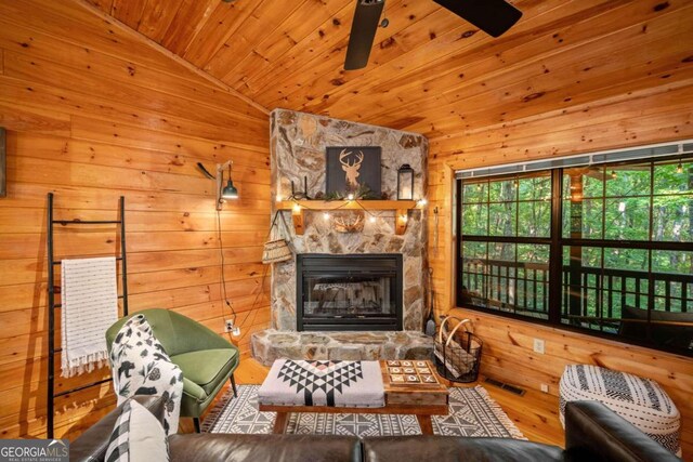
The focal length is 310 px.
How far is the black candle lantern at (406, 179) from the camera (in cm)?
329.9
